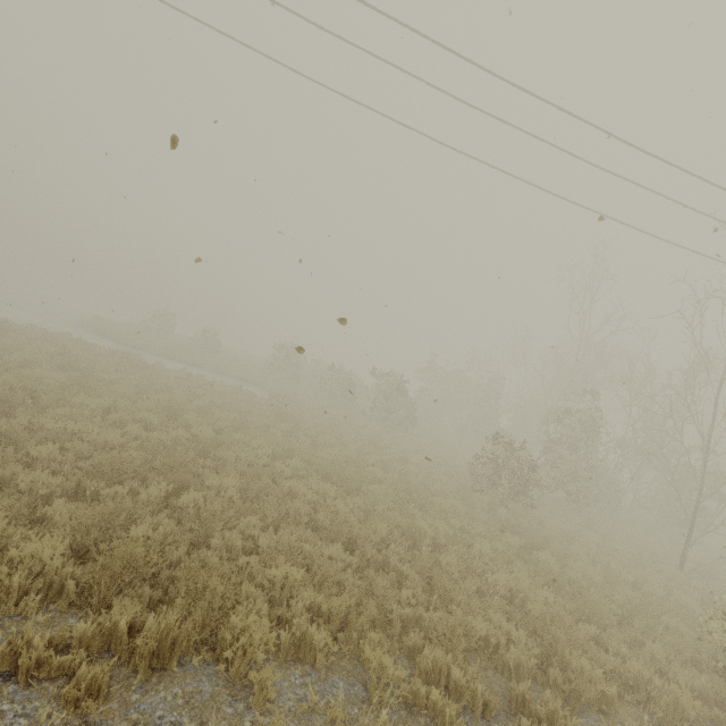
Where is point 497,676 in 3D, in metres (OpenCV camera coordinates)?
(1.94, 4.52, 5.23)

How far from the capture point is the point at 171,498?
6.48 metres

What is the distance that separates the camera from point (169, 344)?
25.5 m

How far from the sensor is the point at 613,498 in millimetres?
16844

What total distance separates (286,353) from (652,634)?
84.3ft

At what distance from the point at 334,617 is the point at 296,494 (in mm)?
3494

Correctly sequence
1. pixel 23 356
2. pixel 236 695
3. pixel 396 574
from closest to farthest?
pixel 236 695
pixel 396 574
pixel 23 356

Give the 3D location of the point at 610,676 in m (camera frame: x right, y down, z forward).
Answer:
(3.92, 4.95, 5.73)

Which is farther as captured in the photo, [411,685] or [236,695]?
[411,685]

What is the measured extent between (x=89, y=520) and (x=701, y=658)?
1125cm

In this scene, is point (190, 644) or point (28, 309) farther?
point (28, 309)

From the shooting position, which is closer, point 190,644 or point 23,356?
point 190,644

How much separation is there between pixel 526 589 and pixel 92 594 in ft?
23.2

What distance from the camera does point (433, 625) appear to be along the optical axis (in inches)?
219

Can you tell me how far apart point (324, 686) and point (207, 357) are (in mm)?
24827

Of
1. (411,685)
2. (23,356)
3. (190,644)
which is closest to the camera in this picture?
(190,644)

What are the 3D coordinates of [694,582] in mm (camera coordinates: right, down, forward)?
(9548, 6316, 10445)

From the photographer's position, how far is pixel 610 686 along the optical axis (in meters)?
5.11

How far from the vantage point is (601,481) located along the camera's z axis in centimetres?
1723

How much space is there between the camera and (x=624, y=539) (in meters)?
13.6

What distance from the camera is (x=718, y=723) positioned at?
559 cm

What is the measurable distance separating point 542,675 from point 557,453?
38.6 feet
